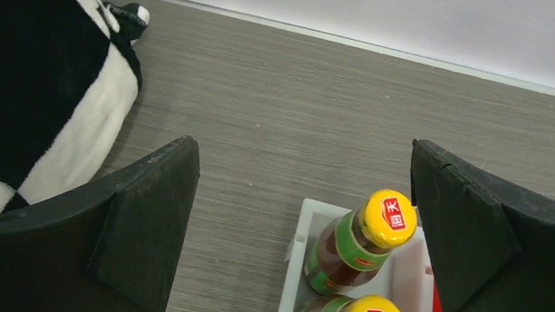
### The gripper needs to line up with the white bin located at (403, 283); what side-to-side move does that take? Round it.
3 inches to the right

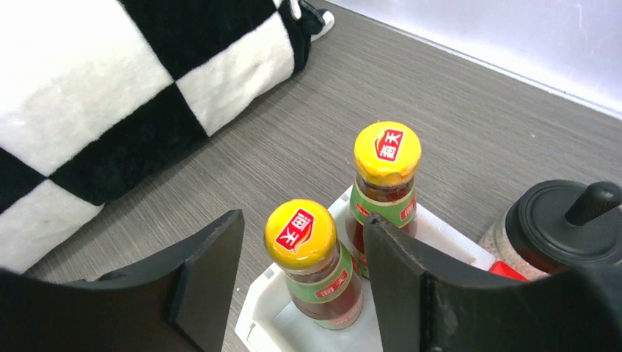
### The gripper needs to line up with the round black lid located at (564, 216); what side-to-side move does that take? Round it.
7 inches to the right

